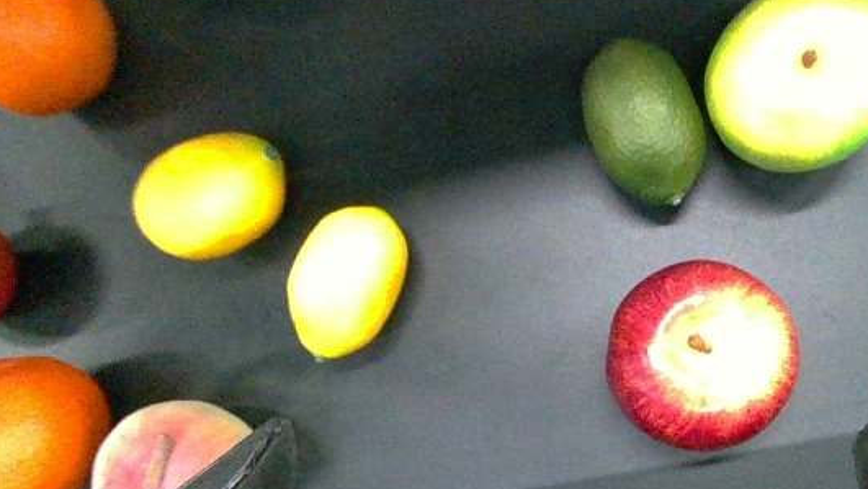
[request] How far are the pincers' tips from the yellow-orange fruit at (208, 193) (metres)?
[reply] About 0.314 m from the yellow-orange fruit at (208, 193).
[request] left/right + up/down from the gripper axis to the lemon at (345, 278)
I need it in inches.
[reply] The alignment correction needed for the lemon at (345, 278) in the end effector's frame is 3.7 in left and 3.3 in down.
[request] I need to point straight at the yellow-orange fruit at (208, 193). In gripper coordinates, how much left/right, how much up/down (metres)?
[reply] It's 0.175 m left and 0.056 m down in the gripper's frame.
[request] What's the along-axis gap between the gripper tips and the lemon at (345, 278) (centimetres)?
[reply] Roughly 21.2 cm.
